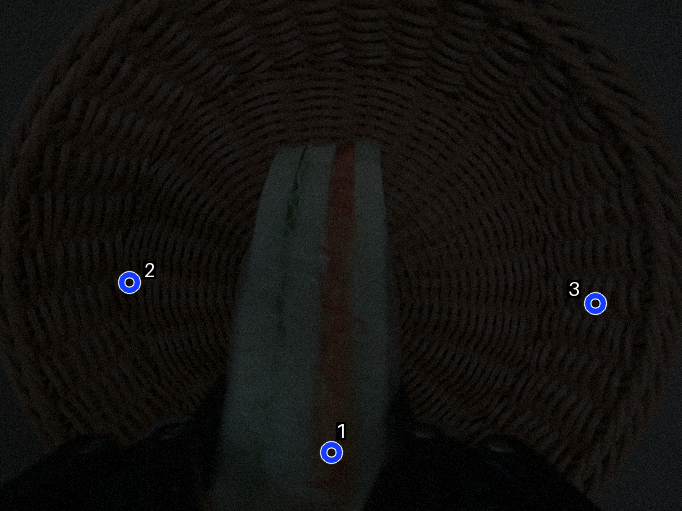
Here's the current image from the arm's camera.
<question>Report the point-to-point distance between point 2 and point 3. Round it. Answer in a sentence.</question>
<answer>In the real scene, point 2 and point 3 are separated by 23 cm, point to point.</answer>
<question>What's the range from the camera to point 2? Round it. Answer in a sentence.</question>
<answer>The distance from the camera to point 2 is 22 cm.</answer>
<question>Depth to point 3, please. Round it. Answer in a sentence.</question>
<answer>Point 3 appears at a camera distance of 19 cm.</answer>
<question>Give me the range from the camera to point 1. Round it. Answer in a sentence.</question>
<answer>The camera is separated from point 1 by 12 cm.</answer>
